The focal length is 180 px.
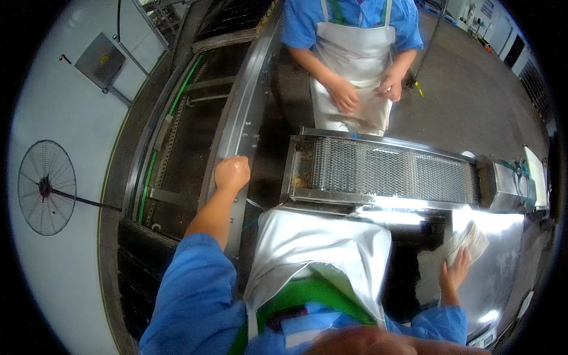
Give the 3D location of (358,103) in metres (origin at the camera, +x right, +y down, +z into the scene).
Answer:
(0.248, -0.246, 0.532)

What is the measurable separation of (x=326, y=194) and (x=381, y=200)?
159 mm

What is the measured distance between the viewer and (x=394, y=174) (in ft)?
1.488

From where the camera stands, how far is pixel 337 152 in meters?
0.505

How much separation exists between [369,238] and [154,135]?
2.931 feet

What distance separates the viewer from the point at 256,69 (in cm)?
56.9

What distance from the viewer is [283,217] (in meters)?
0.624

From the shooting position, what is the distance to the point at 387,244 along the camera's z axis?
1.776ft

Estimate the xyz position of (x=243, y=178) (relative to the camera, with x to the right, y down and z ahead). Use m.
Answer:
(-0.103, 0.002, 0.460)

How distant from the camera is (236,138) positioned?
504 mm

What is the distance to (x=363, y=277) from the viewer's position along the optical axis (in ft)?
1.451

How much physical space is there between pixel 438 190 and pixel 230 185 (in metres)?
0.611

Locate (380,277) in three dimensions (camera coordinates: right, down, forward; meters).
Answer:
(0.305, 0.313, 0.450)

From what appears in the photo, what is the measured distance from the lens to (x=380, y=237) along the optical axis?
1.802 feet

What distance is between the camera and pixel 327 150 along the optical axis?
0.512m

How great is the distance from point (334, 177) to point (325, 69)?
36.7 centimetres
